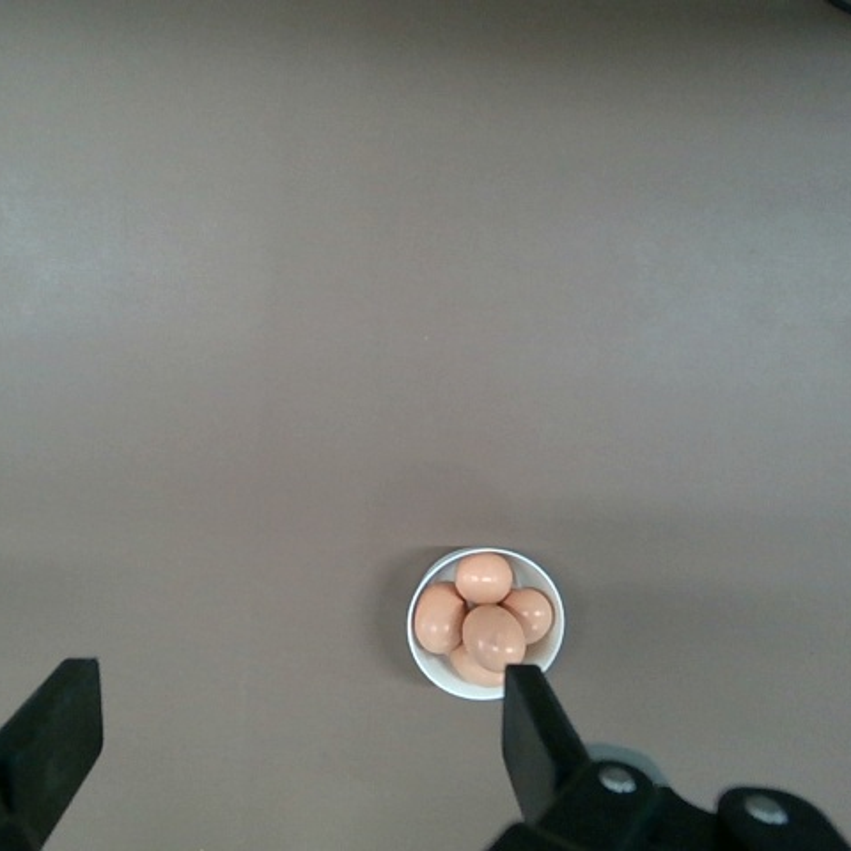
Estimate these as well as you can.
Give me the range from the camera to the tan-brown egg at (442, 610). Use cm.
Answer: 51.3 cm from the camera.
is the gripper right of the white bowl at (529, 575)
Yes or no?
Answer: no
From the wrist camera, does the tan-brown egg at (442, 610) show up left or right of the gripper?
Answer: Going by the photo, right.
Given the gripper's current pointing direction, how far ahead of the fingertips is the white bowl? Use cm.
Answer: Around 35.7 cm forward.
